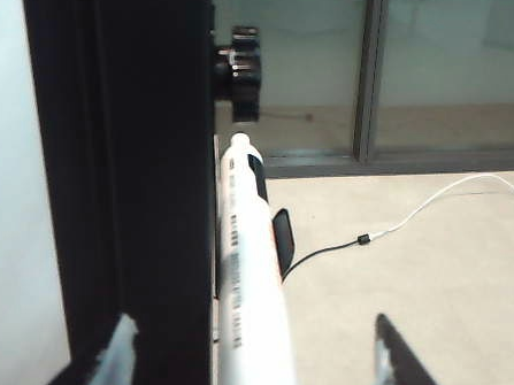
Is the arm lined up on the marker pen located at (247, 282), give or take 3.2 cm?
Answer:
Yes.
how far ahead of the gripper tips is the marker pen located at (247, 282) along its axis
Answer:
20 mm.
